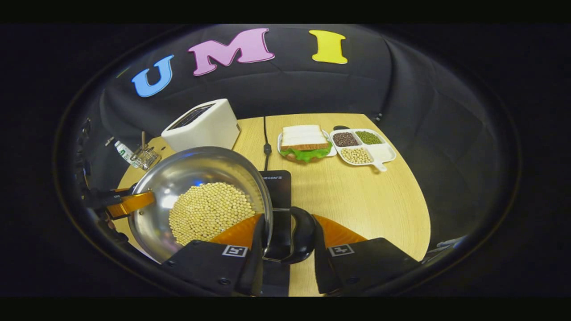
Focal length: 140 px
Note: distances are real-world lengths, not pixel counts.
Length of the straight line joining the spot at column 316, row 220 and the spot at column 346, row 186?
Somewhere around 15 centimetres.
Length of the straight line joining the pot seen at column 196, row 171 and the spot at column 239, row 198?
Somewhere around 10 centimetres.
Length of the straight line joining the spot at column 353, row 179 and the spot at column 258, row 232?
Somewhere around 22 centimetres.
Length of the straight line joining the spot at column 360, row 182 and the spot at column 291, row 120?
Somewhere around 31 centimetres.
camera to the pot seen at column 196, row 171 distance pls
It's about 20 centimetres away.
